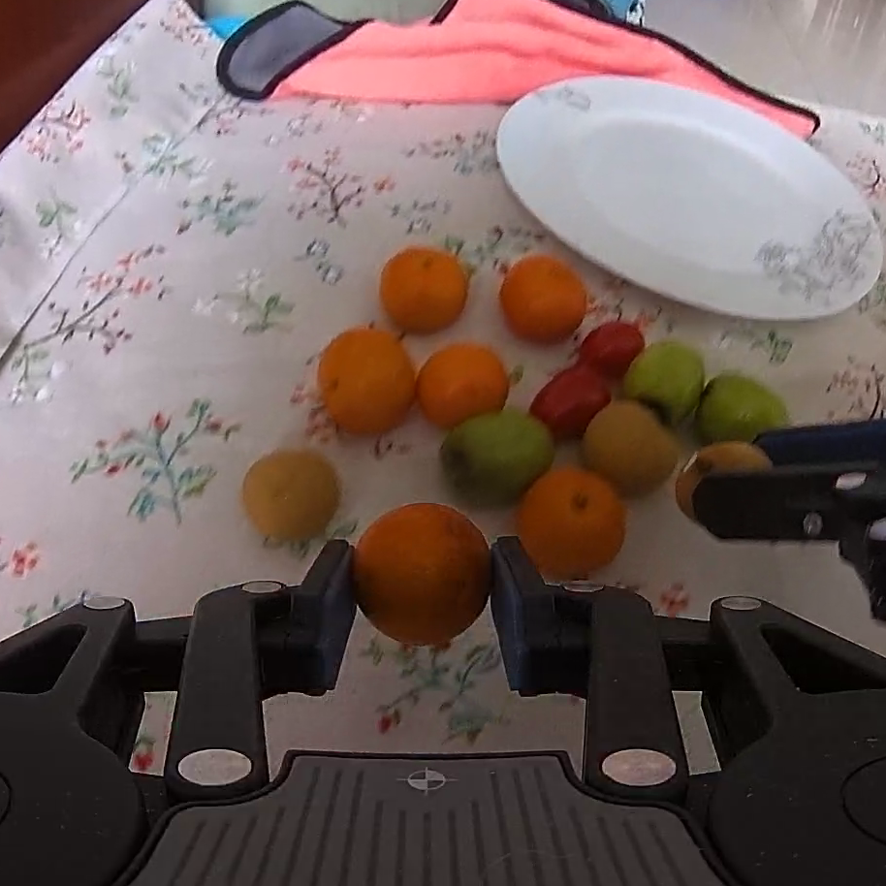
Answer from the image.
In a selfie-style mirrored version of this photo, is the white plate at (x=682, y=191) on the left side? yes
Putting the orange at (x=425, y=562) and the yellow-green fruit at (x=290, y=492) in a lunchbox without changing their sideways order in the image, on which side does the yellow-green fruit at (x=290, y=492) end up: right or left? left
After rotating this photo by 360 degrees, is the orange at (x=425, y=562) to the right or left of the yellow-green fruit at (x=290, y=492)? right
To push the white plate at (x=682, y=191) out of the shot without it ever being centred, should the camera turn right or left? left
